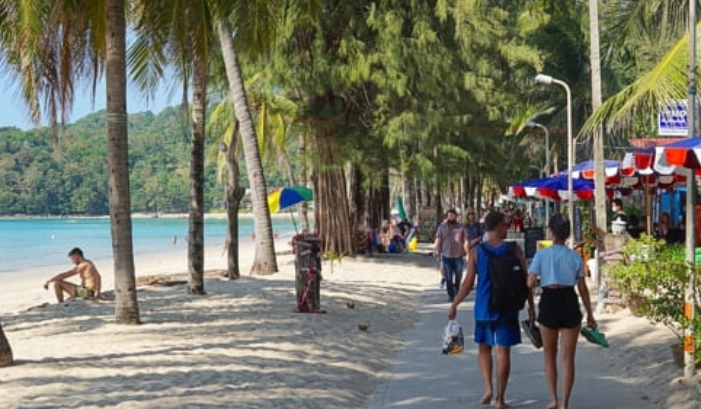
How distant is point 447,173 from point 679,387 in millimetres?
23152

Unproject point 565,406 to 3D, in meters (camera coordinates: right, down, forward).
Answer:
(1.77, 1.67, 8.87)

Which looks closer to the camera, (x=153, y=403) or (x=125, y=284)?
(x=153, y=403)

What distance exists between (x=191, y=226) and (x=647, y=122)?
7623 mm

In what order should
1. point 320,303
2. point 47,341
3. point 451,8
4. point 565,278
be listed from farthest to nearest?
point 451,8
point 320,303
point 47,341
point 565,278

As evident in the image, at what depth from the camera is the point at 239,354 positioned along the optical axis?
39.3 ft

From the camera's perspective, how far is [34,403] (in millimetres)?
8836

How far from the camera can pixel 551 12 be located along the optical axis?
1454 inches

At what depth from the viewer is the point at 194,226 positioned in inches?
718

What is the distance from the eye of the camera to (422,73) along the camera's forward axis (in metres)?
28.2

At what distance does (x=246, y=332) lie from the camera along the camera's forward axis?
45.4ft

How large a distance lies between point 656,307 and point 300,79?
63.2ft

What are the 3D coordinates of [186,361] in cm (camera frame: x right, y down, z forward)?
(-168, 162, 1129)

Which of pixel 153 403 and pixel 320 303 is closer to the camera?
pixel 153 403

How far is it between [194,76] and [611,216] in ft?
61.2

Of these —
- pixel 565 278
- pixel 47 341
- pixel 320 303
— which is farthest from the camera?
pixel 320 303

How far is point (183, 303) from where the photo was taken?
17.3 meters

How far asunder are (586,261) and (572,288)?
1435cm

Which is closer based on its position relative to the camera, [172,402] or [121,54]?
[172,402]

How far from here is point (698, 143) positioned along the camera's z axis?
10909 mm

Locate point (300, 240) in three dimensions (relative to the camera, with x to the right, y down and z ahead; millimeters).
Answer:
(-770, 561, 16760)

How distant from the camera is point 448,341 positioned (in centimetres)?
984

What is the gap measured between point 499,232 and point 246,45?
9.44 m
